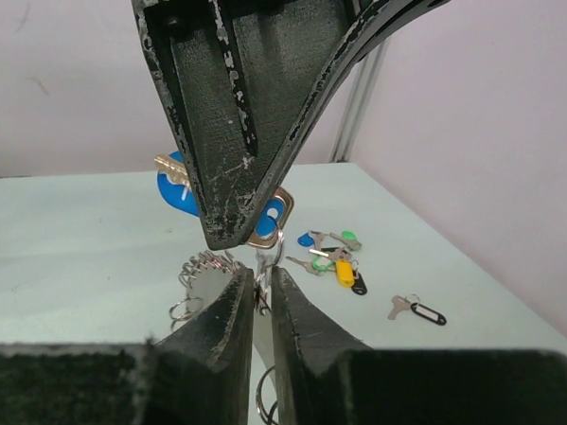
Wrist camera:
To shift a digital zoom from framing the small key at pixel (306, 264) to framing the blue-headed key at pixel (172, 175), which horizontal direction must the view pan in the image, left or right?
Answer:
Left
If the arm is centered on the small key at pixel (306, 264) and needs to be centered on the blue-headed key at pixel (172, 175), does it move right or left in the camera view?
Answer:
Left
